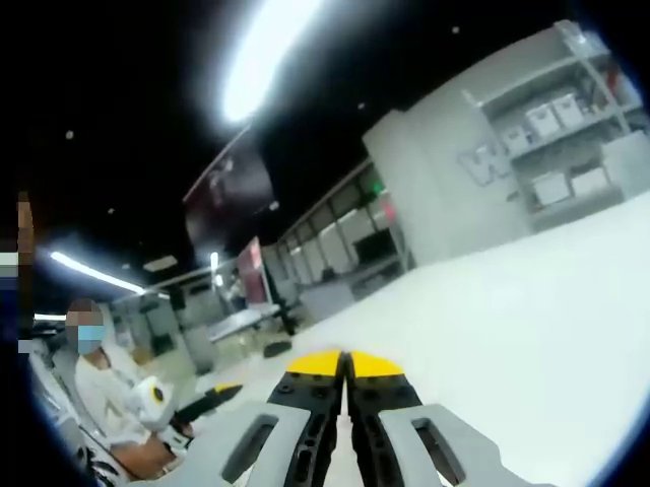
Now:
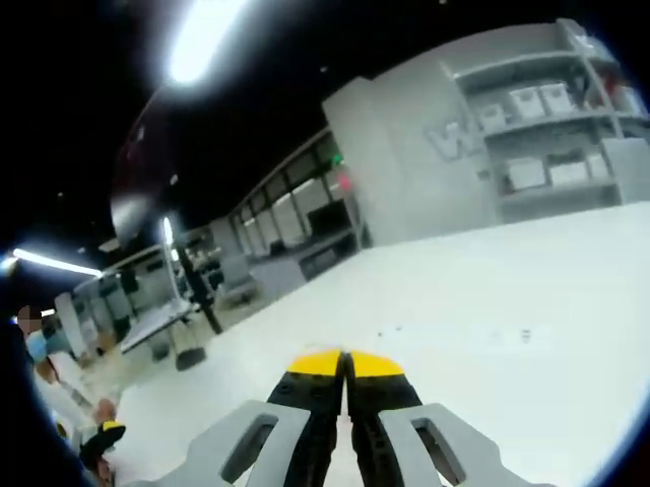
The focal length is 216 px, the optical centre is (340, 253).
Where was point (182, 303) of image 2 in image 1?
[268, 306]
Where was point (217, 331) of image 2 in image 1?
[291, 333]
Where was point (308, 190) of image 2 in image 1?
[352, 219]
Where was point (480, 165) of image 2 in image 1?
[511, 187]
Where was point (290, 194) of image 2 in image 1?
[336, 223]
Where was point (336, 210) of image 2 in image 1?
[382, 239]
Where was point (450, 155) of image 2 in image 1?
[484, 180]
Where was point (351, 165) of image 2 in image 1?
[393, 194]
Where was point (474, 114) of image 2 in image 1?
[500, 137]
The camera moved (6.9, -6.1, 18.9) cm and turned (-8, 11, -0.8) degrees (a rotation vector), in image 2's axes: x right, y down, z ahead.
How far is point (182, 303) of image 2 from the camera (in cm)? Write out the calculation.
Match in image 1: (268, 306)
Lens distortion: too large to triangulate
Estimated depth ≈ 45.3 cm
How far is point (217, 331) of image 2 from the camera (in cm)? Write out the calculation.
Match in image 1: (291, 333)
Lens distortion: too large to triangulate
Estimated depth ≈ 63.9 cm
